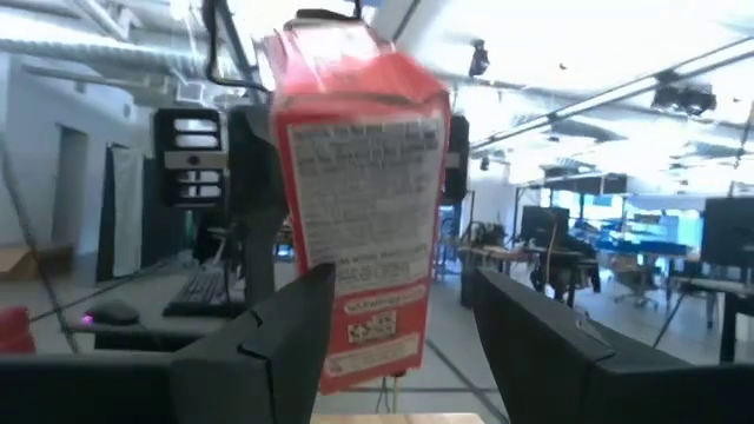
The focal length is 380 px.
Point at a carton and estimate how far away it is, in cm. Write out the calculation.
Location: (358, 201)
Edge pixels: (289, 206), (443, 178)
Apparent size = sqrt((443 - 289)^2 + (206 - 178)^2) = 157 px
Real size ≈ 4.4 cm
Depth = focal length * real size / apparent size = 380 * 4.4 / 157 = 10.6 cm
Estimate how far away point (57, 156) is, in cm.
427.2
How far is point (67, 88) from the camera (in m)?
4.32
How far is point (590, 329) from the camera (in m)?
0.07
